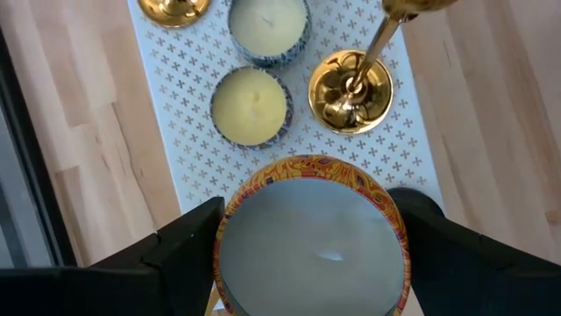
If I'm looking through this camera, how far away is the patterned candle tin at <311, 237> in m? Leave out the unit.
0.096
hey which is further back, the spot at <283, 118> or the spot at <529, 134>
spot at <529, 134>
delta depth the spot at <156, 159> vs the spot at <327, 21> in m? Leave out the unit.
0.171
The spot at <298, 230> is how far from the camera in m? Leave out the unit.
0.095
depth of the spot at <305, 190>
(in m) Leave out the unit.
0.088
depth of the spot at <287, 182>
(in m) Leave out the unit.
0.086
